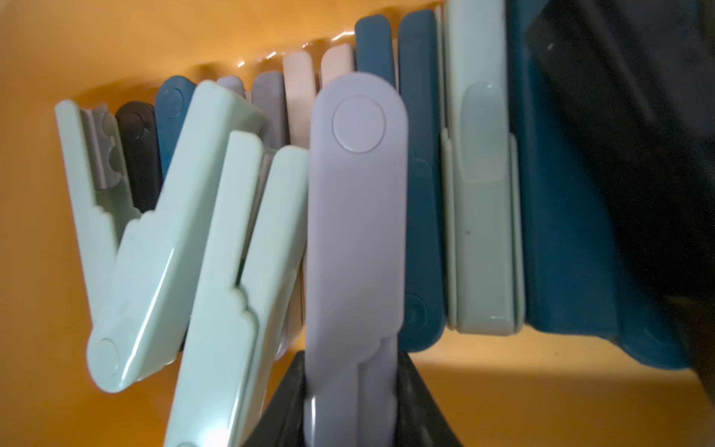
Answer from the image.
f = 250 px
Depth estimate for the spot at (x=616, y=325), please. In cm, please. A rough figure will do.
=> Around 8 cm.
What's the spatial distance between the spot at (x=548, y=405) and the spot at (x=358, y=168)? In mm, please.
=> Around 142 mm.
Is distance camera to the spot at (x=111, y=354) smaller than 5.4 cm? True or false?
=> False.
